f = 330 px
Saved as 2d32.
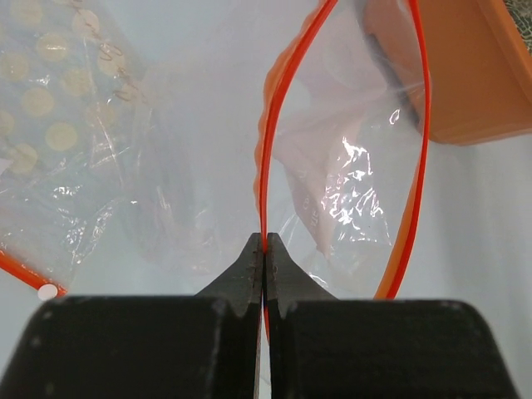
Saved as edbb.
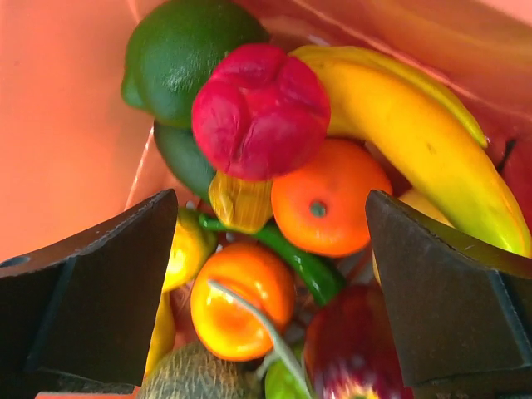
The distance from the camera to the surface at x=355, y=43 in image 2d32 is 41 cm.
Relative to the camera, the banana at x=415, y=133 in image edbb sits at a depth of 14 cm.
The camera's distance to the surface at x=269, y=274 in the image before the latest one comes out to 10 cm.
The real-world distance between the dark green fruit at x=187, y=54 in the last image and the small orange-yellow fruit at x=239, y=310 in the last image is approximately 18 cm.
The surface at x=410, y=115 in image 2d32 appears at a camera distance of 42 cm.
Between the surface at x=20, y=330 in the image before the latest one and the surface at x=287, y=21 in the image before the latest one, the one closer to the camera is the surface at x=20, y=330 in the image before the latest one.
